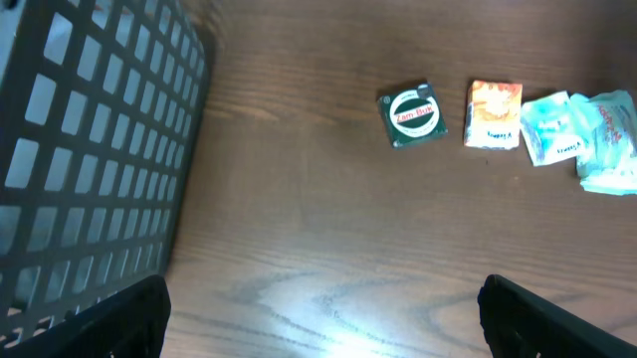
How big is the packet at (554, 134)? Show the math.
Actual size ≈ 7.1 cm
Endpoints: (543, 99), (563, 159)
Size in pixels = √((563 - 543)² + (159 - 99)²) = 63 px
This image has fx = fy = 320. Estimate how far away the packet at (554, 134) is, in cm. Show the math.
Depth = focal length × actual size / size in pixels = 320 × 7.1 / 63 = 36.1 cm
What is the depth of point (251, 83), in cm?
41.6
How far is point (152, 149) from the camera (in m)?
0.294
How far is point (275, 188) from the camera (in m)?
0.397
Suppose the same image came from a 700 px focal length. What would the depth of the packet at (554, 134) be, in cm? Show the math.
Depth = focal length × actual size / size in pixels = 700 × 7.1 / 63 = 78.9 cm
